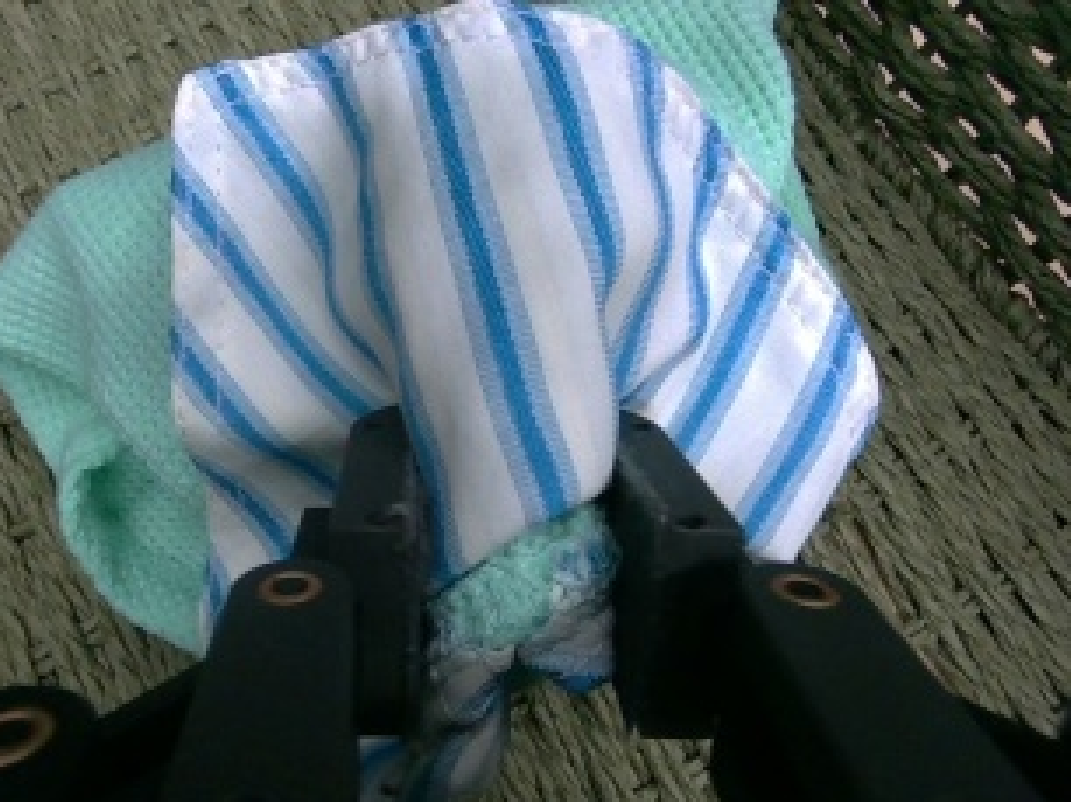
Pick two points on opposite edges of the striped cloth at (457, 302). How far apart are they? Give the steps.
True size ≈ 8.5 cm
Edges: (171, 340), (813, 255)
Size in pixels = √((813 − 171)² + (340 − 255)²) = 648 px
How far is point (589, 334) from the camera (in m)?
0.086
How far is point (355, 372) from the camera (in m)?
0.102
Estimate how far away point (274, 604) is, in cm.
6.9
